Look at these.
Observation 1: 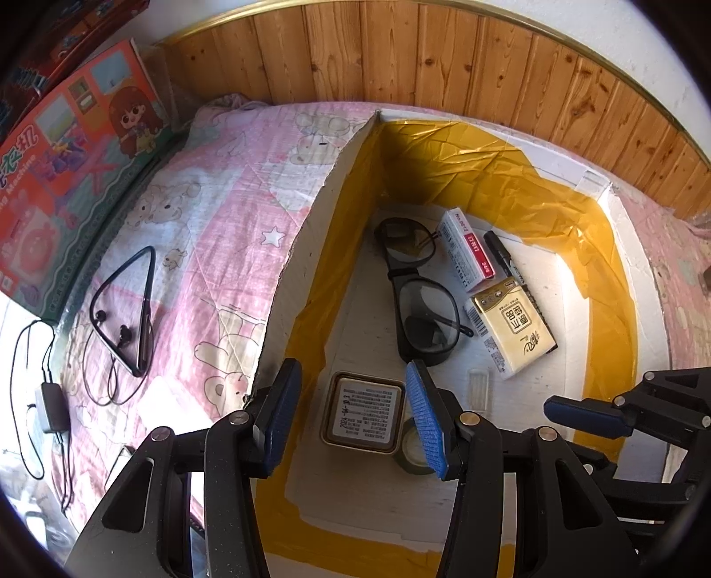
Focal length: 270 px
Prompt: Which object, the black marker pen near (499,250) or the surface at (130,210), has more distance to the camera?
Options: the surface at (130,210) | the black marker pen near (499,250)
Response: the surface at (130,210)

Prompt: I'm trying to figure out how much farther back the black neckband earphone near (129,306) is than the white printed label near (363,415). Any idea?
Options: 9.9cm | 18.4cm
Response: 9.9cm

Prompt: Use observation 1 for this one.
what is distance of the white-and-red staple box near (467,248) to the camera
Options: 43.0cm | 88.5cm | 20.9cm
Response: 20.9cm

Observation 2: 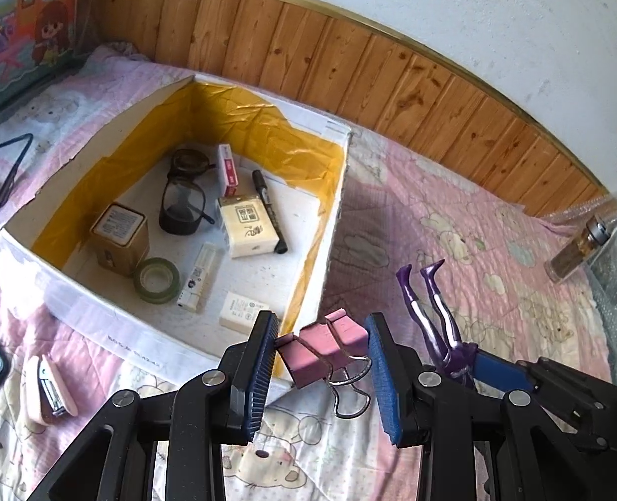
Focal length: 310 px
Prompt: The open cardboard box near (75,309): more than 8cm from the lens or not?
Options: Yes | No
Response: Yes

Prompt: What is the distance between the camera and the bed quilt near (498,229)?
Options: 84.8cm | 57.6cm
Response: 57.6cm

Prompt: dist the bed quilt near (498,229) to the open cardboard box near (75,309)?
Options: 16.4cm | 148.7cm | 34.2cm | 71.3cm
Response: 71.3cm

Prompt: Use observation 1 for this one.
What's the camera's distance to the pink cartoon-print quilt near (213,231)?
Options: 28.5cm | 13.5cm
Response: 28.5cm

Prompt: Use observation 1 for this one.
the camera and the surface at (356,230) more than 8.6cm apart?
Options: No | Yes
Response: Yes

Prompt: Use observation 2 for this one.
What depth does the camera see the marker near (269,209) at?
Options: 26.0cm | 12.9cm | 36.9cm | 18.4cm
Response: 36.9cm

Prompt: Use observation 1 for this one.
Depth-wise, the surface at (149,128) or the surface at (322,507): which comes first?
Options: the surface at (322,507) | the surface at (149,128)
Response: the surface at (322,507)

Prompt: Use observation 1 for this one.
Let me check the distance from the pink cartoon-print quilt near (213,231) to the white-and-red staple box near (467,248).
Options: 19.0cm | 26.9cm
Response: 26.9cm

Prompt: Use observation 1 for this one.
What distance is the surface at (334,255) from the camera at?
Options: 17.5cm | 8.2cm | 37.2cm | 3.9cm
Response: 17.5cm

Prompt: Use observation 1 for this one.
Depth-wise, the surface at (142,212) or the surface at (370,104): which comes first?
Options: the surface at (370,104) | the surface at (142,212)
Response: the surface at (142,212)

